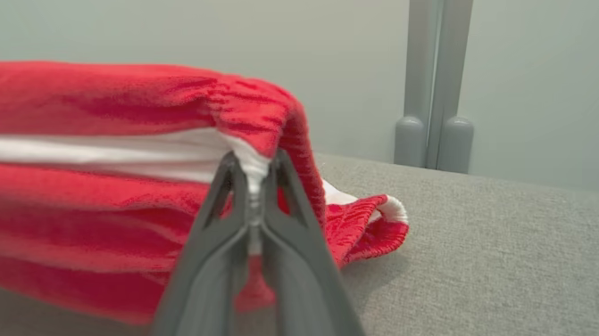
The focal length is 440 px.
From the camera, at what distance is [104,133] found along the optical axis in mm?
127

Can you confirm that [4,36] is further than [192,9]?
Yes

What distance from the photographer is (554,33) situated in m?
0.523

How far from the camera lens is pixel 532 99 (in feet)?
1.883

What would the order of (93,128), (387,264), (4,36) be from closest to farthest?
(93,128)
(387,264)
(4,36)

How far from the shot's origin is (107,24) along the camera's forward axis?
2.215 ft

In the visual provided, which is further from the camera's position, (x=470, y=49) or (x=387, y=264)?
(x=470, y=49)

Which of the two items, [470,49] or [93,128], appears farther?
[470,49]

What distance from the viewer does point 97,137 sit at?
127 mm

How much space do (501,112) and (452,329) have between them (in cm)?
45.2

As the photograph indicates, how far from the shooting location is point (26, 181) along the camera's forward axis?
0.423 feet

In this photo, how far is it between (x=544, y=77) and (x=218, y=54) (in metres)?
0.433

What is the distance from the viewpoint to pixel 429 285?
0.235m

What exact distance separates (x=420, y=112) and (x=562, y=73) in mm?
168

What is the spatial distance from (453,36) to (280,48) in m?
0.225

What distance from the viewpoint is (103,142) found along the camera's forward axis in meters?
0.127

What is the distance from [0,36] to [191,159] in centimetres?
86.8

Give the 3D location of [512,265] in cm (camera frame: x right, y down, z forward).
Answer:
(10.9, 5.0, 24.6)

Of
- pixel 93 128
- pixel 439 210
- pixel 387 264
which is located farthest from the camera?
pixel 439 210

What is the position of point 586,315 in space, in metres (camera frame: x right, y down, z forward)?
(0.129, 0.066, 0.220)

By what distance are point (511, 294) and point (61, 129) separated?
215 millimetres

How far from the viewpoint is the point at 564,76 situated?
1.794 ft

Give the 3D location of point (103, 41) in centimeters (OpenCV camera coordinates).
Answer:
(-33.2, -21.5, 69.6)
